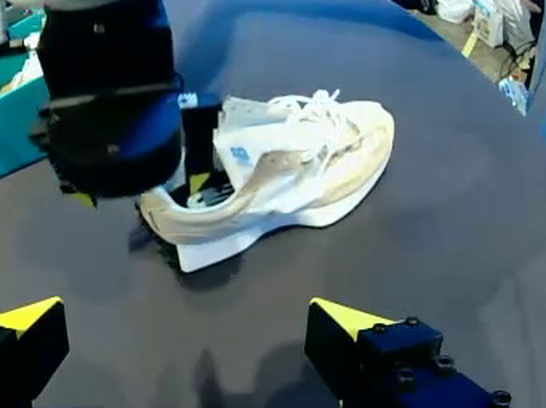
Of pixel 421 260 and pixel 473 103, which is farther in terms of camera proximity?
pixel 473 103

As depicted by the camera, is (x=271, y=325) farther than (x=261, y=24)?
No

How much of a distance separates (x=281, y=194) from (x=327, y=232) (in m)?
0.083

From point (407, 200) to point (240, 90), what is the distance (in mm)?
288

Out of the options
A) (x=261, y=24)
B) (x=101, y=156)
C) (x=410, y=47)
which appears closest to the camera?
(x=101, y=156)

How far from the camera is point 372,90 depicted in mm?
461

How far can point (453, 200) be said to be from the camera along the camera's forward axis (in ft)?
1.169

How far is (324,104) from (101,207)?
11.78 inches

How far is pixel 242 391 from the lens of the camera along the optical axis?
0.901 feet

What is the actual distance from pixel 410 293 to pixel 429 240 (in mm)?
62

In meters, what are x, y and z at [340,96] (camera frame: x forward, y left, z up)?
(0.459, -0.100, 0.147)

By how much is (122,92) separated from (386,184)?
1.007ft

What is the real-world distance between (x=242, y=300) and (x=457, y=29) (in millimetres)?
2382

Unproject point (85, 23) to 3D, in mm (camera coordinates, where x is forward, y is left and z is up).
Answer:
(121, 82, 84)

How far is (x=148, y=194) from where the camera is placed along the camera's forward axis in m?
0.274

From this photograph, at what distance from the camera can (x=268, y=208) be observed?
0.987ft

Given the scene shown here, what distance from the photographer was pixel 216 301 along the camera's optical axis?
12.71 inches

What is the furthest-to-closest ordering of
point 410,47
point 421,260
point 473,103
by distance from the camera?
1. point 410,47
2. point 473,103
3. point 421,260

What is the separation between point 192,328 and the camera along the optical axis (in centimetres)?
30.9

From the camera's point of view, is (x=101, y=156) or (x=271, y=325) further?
(x=271, y=325)

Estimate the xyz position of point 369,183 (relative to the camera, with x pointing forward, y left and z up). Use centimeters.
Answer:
(34.5, -10.1, 2.0)

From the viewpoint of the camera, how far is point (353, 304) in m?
0.311

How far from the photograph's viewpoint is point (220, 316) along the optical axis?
1.032ft
